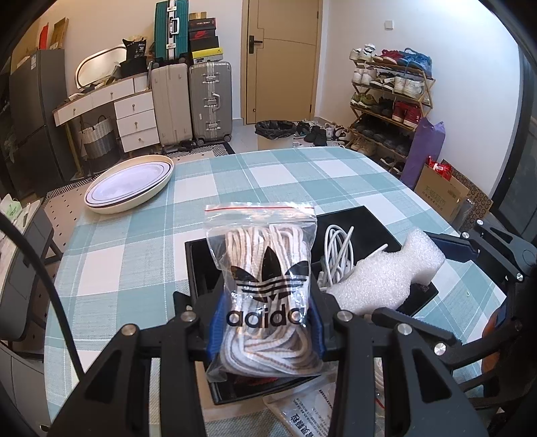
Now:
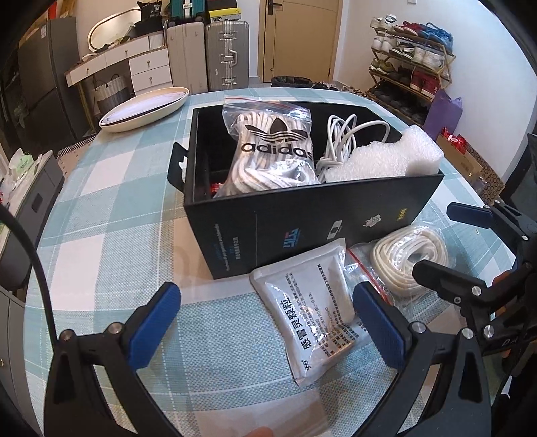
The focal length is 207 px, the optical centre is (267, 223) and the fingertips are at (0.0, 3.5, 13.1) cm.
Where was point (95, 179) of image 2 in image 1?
[89, 276]
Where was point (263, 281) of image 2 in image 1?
[274, 404]
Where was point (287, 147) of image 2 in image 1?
[280, 312]
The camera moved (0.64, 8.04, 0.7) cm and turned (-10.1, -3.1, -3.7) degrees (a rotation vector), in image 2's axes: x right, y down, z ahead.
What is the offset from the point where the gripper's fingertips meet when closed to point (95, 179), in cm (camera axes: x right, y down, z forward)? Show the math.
Match in image 1: (89, 276)
Lens distortion: too large to triangulate
Estimated depth ≈ 20.2 cm
Right of the camera ≈ -23.4 cm
Down from the camera ≈ -6.1 cm
From the fingertips = (right, down, depth) - fingertips = (-23.4, -6.1, 20.2) - (0.0, 3.5, 13.1) = (-23.4, -9.6, 7.1) cm
Would the fingertips close on that exact spot? no
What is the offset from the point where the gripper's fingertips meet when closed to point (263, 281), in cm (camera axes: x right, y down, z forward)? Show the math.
Match in image 1: (274, 404)
Lens distortion: too large to triangulate
Estimated depth ≈ 13.0 cm
Right of the camera = (x - centre x) * depth / focal length = (263 - 267) * 13.0 / 207 = -0.3 cm
Down from the camera = (y - centre y) * depth / focal length = (281 - 223) * 13.0 / 207 = 3.6 cm
From the fingertips = (right, down, depth) - fingertips = (-0.3, 3.6, 13.0) - (0.0, 3.5, 13.1) = (-0.3, 0.1, -0.1) cm
Would the fingertips close on that exact spot? yes
